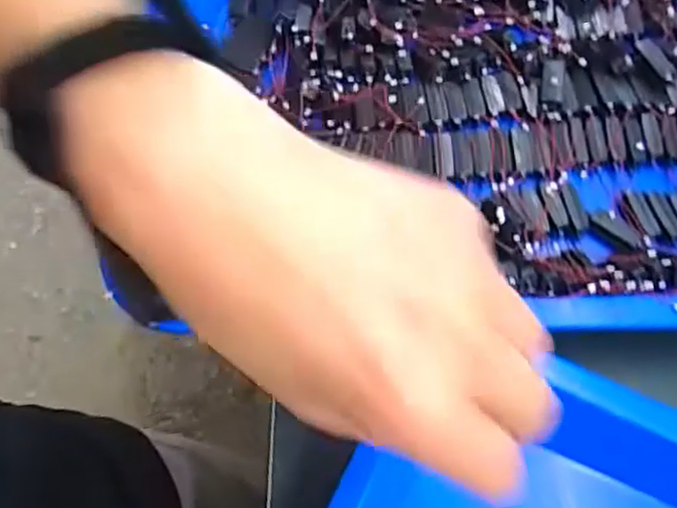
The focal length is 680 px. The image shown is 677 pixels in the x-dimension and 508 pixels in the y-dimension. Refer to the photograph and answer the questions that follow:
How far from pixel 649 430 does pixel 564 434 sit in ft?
0.120

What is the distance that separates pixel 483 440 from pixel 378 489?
136mm

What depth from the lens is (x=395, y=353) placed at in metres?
0.167

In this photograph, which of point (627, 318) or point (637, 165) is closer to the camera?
point (627, 318)

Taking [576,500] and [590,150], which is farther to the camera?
[590,150]

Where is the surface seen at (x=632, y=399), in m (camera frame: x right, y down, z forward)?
(0.121, 0.060, 0.270)

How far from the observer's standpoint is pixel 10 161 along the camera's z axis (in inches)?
48.50

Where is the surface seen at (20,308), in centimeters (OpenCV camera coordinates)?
(-50.5, 8.6, 112.3)

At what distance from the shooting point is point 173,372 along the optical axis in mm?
1088

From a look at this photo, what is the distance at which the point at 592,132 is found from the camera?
0.358 m

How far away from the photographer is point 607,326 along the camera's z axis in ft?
0.951

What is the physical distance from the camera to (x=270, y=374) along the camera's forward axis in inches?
7.31

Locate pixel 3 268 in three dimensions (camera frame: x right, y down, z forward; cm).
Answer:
(-54.2, 2.3, 114.8)

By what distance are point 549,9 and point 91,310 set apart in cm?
92.7

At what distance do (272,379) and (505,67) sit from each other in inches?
10.42

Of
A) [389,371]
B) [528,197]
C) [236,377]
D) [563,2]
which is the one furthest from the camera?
[236,377]

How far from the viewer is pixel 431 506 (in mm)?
303

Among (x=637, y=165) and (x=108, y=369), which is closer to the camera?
(x=637, y=165)

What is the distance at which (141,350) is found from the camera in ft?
3.614

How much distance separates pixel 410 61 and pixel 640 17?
14.4 cm

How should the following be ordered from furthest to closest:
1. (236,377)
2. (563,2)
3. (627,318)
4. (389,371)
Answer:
(236,377), (563,2), (627,318), (389,371)

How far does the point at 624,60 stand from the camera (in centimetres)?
36.8

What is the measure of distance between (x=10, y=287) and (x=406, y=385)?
1.109 meters
